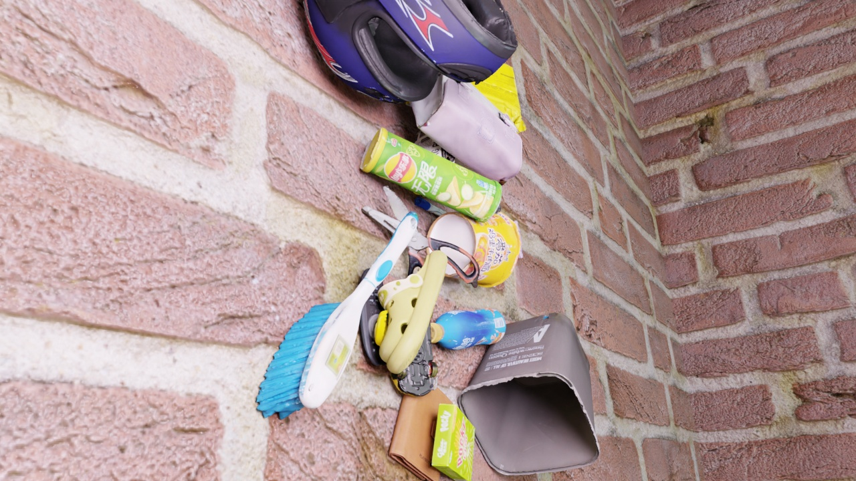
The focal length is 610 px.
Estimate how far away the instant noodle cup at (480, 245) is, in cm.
104.7
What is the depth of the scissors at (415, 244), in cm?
94.8
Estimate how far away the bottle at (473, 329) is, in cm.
102.0
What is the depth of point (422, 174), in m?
0.914
